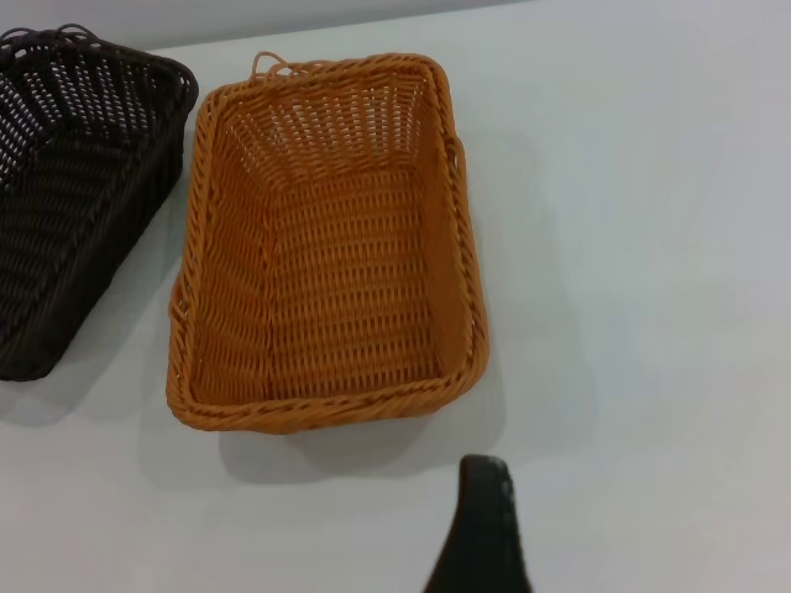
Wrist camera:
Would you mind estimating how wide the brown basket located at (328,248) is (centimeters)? 19.4 cm
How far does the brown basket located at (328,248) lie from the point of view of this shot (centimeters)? 58.8 cm
